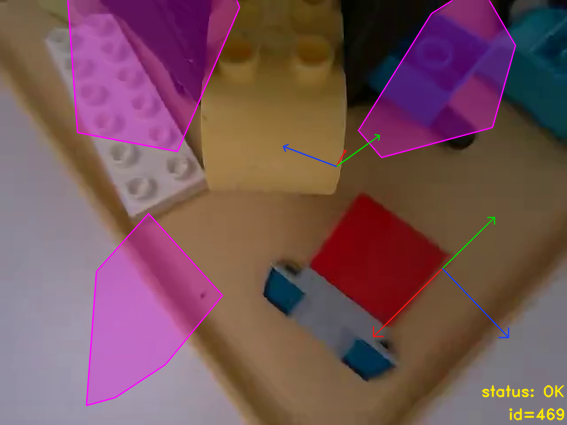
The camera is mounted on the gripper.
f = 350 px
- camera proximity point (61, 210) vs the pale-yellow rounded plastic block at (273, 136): The pale-yellow rounded plastic block at (273, 136).
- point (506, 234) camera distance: 130mm.
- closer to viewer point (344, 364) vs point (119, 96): Point (344, 364).
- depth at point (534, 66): 132mm.
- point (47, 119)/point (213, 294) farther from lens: Point (47, 119).
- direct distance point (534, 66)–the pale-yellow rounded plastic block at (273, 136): 120mm.
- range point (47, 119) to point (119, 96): 35mm.
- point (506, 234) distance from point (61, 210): 172mm.
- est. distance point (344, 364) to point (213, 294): 50mm.
